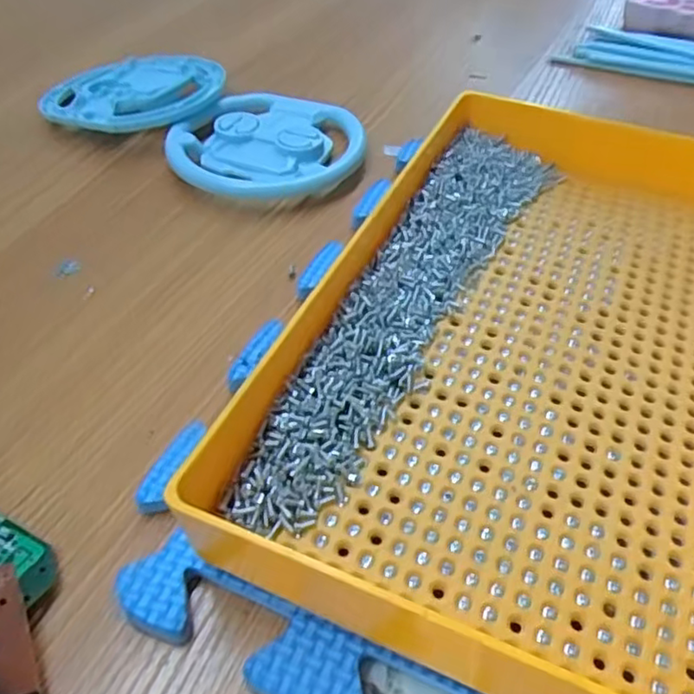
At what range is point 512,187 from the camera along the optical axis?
0.293 metres

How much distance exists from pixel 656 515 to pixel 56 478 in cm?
19.0

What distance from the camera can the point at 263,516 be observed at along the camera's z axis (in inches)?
7.26

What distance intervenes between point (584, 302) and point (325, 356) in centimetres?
10.6

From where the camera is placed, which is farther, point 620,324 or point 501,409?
point 620,324

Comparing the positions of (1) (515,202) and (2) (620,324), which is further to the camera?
(1) (515,202)

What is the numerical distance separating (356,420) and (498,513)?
0.169 ft

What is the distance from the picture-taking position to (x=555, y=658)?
160 millimetres

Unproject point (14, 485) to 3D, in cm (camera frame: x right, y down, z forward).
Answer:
(-11.0, 4.6, 21.4)

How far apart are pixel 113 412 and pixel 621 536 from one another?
175mm

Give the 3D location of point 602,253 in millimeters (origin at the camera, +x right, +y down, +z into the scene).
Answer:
(107, -39, 271)

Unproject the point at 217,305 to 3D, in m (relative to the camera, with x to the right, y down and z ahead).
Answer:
(-0.055, -0.018, 0.276)

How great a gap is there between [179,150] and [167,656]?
0.245 metres

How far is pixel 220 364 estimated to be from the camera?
25.3cm

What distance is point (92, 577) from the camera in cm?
19.3

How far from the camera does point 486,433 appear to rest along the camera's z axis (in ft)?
0.679

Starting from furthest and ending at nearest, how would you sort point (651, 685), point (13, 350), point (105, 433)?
1. point (13, 350)
2. point (105, 433)
3. point (651, 685)

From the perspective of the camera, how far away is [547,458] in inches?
7.87

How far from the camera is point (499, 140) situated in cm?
31.0

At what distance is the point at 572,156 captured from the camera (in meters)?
0.303

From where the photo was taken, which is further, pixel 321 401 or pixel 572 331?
pixel 572 331

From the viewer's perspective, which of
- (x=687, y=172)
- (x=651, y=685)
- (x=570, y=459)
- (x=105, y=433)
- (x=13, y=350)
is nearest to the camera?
(x=651, y=685)
